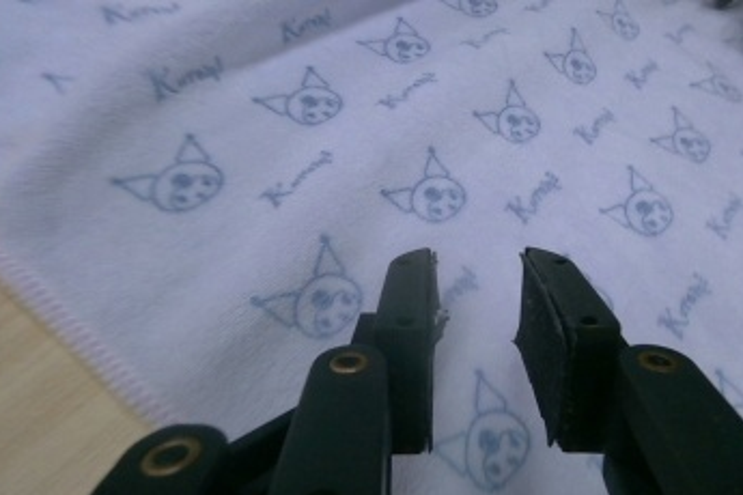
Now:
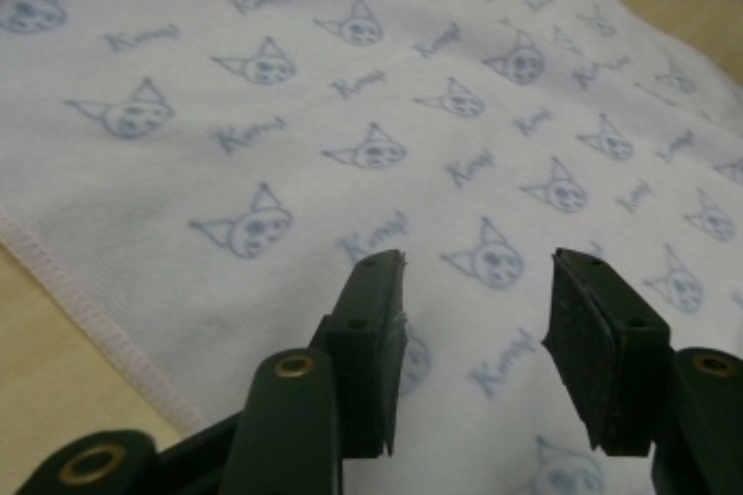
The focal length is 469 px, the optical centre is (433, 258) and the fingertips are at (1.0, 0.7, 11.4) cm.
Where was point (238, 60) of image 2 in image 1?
[280, 97]
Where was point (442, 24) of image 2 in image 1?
[489, 28]
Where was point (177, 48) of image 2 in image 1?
[219, 91]
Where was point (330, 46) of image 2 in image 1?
[375, 68]
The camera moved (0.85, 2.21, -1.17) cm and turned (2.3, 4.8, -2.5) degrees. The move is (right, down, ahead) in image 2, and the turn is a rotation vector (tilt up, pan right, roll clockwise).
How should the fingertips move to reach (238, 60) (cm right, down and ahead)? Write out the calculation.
In image 1: (280, 97)
Lens distortion: small
Without the rotation = (280, 97) rotated by (-2.3, -4.8, 2.5) degrees = (245, 106)
Parallax in y = 106 - 60 = 46 px
Pixels from centre = 106 - 258 = -152 px
Depth = (focal length × move down - pixels from centre × move ahead) / parallax = (469 × 2.21 - (-152) × (-1.17)) / 46 = (1036.49 - 177.84) / 46 = 858.65 / 46 = 18.7 cm
Right of the camera ≈ -7.9 cm
Down from the camera ≈ -8.0 cm
Offset = (right, down, depth) - fingertips = (-7.9, -8.0, 18.7) - (1.0, 0.7, 11.4) = (-8.9, -8.7, 7.3) cm
Would the fingertips close on that exact spot? no
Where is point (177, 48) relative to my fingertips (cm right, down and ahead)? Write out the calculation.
In image 1: (219, 91)
Lens distortion: small
Without the rotation = (219, 91) rotated by (-2.3, -4.8, 2.5) degrees = (180, 95)
Parallax in y = 95 - 48 = 47 px
Pixels from centre = 95 - 258 = -163 px
Depth = (focal length × move down - pixels from centre × move ahead) / parallax = (469 × 2.21 - (-163) × (-1.17)) / 47 = (1036.49 - 190.71) / 47 = 845.78 / 47 = 18.0 cm
Right of the camera ≈ -9.9 cm
Down from the camera ≈ -8.2 cm
Offset = (right, down, depth) - fingertips = (-9.9, -8.2, 18.0) - (1.0, 0.7, 11.4) = (-10.9, -8.9, 6.6) cm
Would the fingertips close on that exact spot? no
